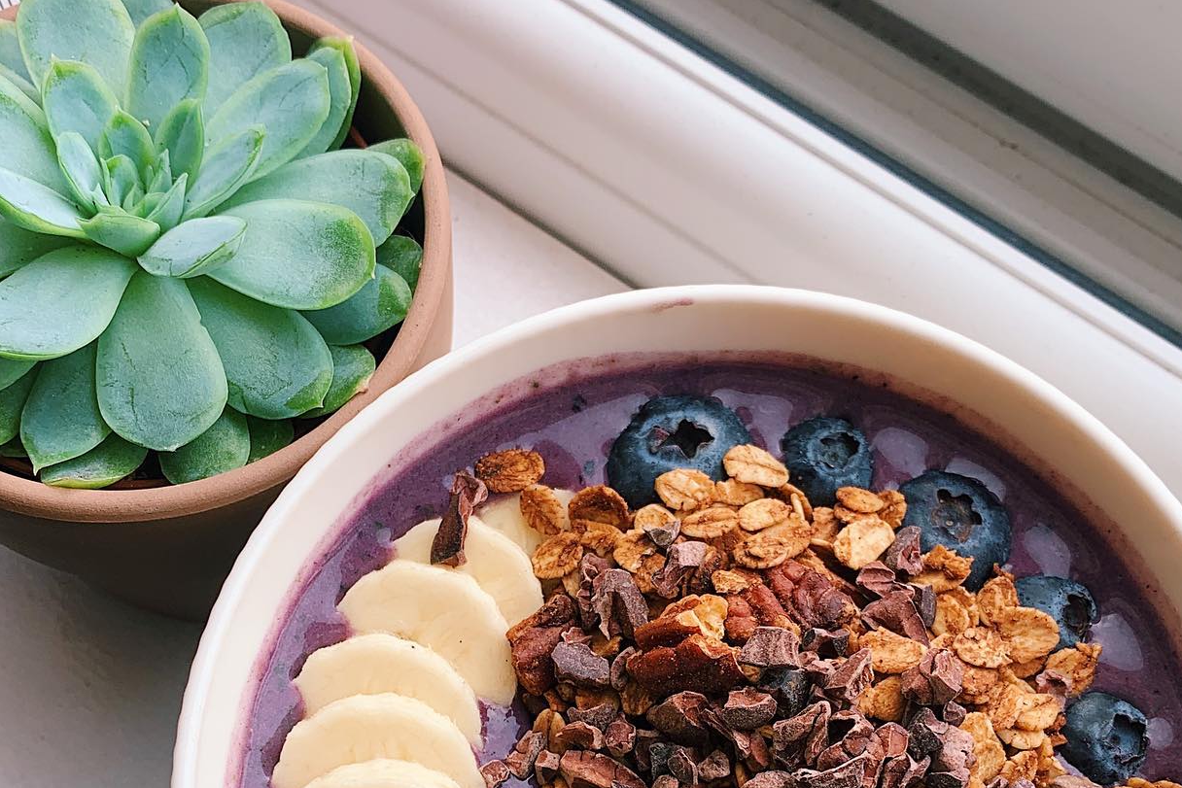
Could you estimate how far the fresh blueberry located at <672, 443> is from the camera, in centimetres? Around 32.1 centimetres
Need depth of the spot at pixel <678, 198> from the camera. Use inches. Around 14.9 inches
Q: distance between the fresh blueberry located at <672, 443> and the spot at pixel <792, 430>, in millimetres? Around 17 millimetres
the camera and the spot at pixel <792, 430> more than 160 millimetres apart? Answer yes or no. Yes
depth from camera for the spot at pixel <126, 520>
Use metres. Around 0.303 metres
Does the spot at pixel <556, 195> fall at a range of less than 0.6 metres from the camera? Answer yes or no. Yes
